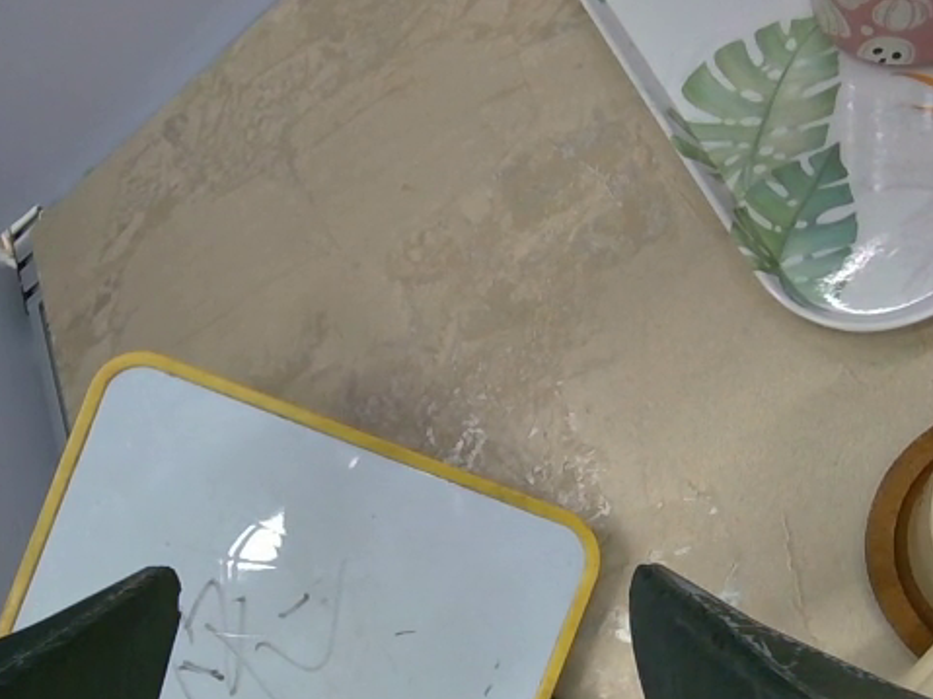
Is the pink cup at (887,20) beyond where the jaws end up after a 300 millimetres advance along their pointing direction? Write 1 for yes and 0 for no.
0
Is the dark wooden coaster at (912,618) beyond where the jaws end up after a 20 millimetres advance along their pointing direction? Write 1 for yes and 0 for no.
1
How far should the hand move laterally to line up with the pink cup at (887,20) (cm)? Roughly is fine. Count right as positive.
17
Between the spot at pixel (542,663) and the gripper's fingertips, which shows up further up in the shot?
the gripper's fingertips
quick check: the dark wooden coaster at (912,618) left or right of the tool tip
right
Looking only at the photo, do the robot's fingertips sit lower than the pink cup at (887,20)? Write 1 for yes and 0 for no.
1
